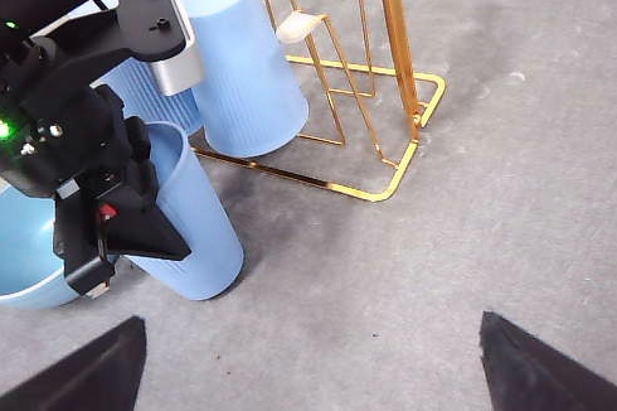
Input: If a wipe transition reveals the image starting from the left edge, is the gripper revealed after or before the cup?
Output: after
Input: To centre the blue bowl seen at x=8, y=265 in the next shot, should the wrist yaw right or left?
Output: left
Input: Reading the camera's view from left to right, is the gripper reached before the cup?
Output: no
